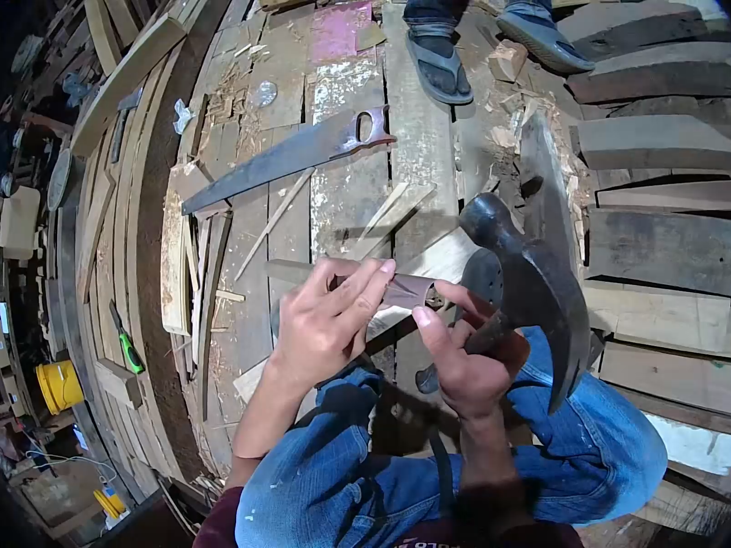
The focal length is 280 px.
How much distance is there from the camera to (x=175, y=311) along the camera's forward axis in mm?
630

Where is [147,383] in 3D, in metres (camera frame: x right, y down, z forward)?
(-0.624, 0.309, 0.575)

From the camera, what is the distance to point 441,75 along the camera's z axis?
0.501 meters

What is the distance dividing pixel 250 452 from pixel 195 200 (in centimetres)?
60.6

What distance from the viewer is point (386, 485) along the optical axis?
285 millimetres

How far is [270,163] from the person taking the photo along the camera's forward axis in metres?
0.601

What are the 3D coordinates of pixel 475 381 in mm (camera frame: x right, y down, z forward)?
(82, 81, 188)

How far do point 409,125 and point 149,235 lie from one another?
2.416ft

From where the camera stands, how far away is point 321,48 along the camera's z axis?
58.9 centimetres

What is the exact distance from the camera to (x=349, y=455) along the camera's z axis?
25.6cm

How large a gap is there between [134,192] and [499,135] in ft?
3.118

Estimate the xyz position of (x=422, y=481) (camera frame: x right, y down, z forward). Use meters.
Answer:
(0.082, 0.317, 0.338)

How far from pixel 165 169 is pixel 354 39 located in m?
0.649

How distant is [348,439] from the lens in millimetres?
297

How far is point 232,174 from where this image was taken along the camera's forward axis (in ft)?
1.991

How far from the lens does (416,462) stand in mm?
411

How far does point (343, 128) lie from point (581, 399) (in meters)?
0.662
